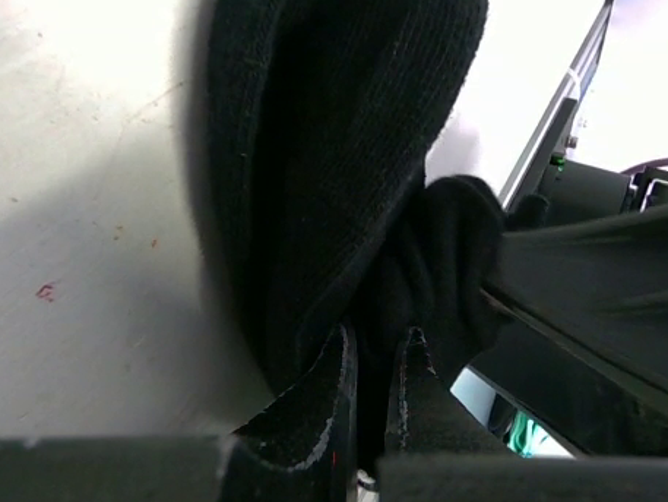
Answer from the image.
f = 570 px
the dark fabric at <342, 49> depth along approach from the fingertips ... 1 centimeter
